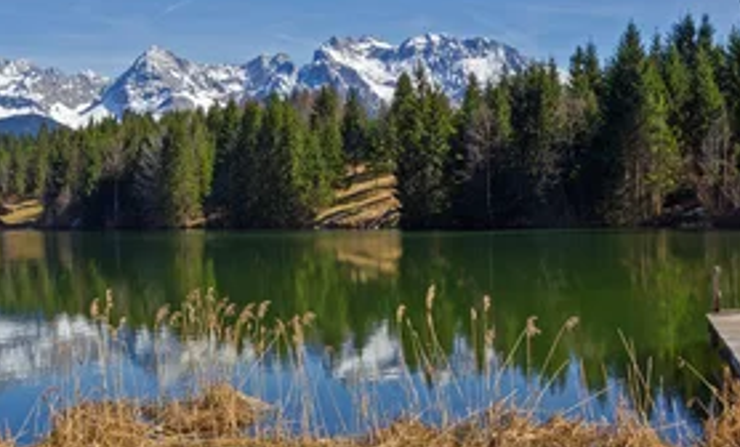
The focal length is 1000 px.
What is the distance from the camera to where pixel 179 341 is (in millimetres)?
19698

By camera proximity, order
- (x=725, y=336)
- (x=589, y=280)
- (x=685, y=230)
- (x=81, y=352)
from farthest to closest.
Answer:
(x=685, y=230), (x=589, y=280), (x=81, y=352), (x=725, y=336)

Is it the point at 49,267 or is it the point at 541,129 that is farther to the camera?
the point at 541,129

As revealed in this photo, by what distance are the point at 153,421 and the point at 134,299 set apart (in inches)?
871

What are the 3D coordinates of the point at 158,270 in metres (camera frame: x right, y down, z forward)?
(-9.46, 2.10, 46.41)

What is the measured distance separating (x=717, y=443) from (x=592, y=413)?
3.28 metres

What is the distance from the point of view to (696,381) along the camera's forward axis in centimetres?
1614

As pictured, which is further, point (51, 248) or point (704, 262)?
point (51, 248)

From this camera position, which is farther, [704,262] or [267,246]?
[267,246]

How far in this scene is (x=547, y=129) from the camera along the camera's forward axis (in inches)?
2919

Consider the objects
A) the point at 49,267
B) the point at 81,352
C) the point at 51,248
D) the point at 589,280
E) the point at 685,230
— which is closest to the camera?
the point at 81,352

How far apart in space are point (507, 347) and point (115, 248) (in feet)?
174

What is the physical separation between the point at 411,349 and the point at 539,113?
185 ft

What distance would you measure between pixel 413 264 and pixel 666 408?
2943 cm

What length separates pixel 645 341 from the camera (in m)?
19.9

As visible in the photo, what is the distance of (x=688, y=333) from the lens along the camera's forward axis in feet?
68.4

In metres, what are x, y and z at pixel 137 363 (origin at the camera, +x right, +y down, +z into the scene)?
(-4.34, 2.63, 19.42)

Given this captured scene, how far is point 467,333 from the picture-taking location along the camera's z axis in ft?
76.0

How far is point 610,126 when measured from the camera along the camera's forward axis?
69.1 meters

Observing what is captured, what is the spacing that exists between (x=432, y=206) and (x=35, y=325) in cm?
5408

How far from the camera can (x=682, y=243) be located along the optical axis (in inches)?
1938

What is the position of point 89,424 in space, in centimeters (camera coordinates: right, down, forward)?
(-274, 198, 1020)

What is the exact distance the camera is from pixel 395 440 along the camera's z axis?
8861 millimetres
